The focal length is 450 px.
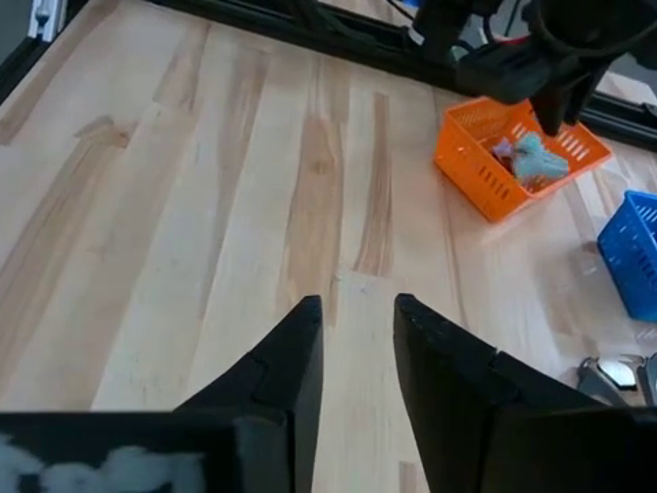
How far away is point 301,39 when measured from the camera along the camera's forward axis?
489 mm

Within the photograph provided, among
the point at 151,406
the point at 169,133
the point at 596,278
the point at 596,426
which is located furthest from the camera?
the point at 596,278

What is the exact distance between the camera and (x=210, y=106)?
39.8cm

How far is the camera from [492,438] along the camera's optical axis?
0.064 metres

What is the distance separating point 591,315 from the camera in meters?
0.380

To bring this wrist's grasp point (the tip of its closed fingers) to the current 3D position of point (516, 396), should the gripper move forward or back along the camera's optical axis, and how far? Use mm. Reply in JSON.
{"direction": "back", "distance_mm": 46}

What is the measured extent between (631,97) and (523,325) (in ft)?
1.546

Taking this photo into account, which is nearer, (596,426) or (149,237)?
(596,426)

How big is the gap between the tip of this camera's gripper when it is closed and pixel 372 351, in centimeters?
20.3

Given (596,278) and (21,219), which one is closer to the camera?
(21,219)

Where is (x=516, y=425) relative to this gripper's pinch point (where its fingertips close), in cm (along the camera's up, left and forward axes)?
(-0.5, -1.5, -5.2)

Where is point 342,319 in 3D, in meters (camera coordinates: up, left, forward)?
(-0.051, -0.010, 0.312)

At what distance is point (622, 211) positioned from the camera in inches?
15.85

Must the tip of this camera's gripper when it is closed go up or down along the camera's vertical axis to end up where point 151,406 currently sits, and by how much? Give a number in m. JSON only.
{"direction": "down", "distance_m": 0.071}

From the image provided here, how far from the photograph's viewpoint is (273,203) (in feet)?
1.161

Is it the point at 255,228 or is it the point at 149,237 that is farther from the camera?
the point at 255,228

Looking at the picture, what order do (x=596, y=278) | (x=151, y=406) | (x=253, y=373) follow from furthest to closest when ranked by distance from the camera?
(x=596, y=278) → (x=151, y=406) → (x=253, y=373)

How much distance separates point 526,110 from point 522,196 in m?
0.155

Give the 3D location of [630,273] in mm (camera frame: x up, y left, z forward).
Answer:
(-23, -265, 392)

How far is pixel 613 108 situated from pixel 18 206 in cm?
67.6

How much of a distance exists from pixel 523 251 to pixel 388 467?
23.5 centimetres

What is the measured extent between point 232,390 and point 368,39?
51.3cm

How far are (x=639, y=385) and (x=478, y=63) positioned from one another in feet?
0.812

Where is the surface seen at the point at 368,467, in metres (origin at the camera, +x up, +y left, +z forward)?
(-0.129, -0.024, 0.261)

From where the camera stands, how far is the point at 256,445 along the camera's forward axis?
0.140ft

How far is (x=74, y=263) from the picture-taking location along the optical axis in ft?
0.920

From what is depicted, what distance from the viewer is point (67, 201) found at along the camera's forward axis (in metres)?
0.304
